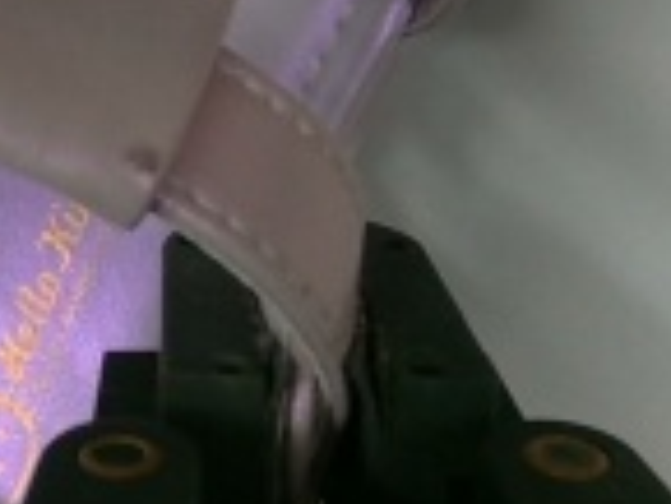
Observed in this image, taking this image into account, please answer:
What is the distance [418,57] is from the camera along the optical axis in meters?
0.14

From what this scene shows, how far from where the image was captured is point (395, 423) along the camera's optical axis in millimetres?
78

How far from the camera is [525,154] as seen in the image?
145mm

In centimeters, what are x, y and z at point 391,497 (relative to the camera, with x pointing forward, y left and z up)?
(7.9, -0.4, -1.9)

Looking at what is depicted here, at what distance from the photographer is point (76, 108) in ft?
0.23

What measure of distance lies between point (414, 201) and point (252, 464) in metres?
0.07

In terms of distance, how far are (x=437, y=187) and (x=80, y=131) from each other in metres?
0.08

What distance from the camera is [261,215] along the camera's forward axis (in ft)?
0.25

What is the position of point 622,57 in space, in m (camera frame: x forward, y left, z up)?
(0.144, -0.038, 0.027)

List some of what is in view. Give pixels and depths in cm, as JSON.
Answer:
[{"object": "pink sandal", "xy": [76, 117], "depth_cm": 6.8}]

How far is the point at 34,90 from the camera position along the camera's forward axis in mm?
68

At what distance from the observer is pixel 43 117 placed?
68 mm

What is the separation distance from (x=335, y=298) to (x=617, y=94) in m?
0.08

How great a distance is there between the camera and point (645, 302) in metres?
0.15
